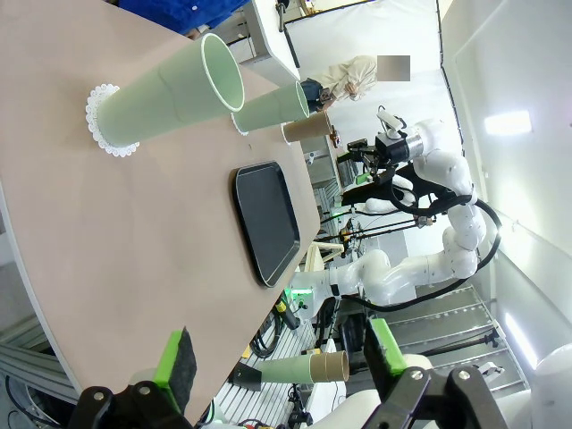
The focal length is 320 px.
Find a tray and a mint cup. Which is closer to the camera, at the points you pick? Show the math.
Tray: at (266, 219), depth ≈ 82.6 cm
Mint cup: at (171, 94), depth ≈ 27.6 cm
Comparison: 27.6 < 82.6
Answer: mint cup
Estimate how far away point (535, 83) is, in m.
2.14
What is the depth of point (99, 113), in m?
0.31
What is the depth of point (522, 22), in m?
2.00
